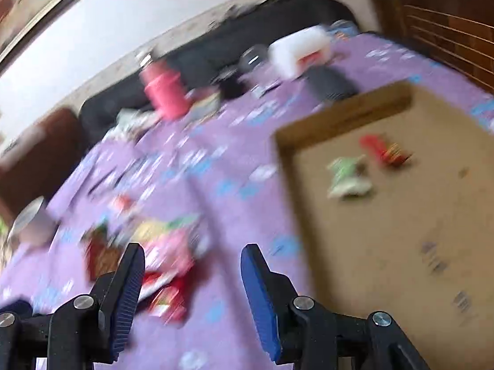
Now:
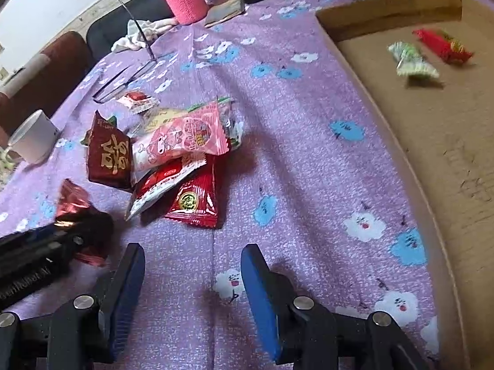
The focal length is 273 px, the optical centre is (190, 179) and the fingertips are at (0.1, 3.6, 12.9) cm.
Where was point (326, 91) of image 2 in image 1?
[273, 209]
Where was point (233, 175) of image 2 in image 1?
[195, 284]
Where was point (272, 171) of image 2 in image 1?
[224, 281]
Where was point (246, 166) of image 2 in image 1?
[206, 276]
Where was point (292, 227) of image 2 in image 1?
[232, 325]
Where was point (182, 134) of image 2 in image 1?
[157, 254]
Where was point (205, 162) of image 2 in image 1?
[174, 276]
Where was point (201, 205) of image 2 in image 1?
[170, 308]
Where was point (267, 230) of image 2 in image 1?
[215, 327]
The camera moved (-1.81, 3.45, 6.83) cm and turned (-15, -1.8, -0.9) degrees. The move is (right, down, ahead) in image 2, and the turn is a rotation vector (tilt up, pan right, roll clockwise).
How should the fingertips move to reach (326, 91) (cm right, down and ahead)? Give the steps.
In image 1: (273, 209)
Lens distortion: too large to triangulate
Depth by eye ≈ 19.2 cm
Right of the camera ≈ 10.9 cm
Down from the camera ≈ -7.1 cm
From the fingertips = (right, down, depth) - fingertips = (10.9, -7.1, 19.2) - (0.1, 3.6, 12.9) = (10.8, -10.7, 6.3) cm
Would closing now pinch that exact spot? no
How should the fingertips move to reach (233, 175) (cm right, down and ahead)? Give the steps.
In image 1: (195, 284)
Lens distortion: too large to triangulate
Depth by eye ≈ 18.6 cm
Right of the camera = (x - centre x) · depth / focal length = (233 - 190) · 18.6 / 273 = 2.9 cm
Down from the camera = (y - centre y) · depth / focal length = (175 - 179) · 18.6 / 273 = -0.3 cm
From the fingertips = (right, down, depth) - fingertips = (2.9, -0.3, 18.6) - (0.1, 3.6, 12.9) = (2.8, -3.9, 5.7) cm
Would closing now pinch that exact spot? no
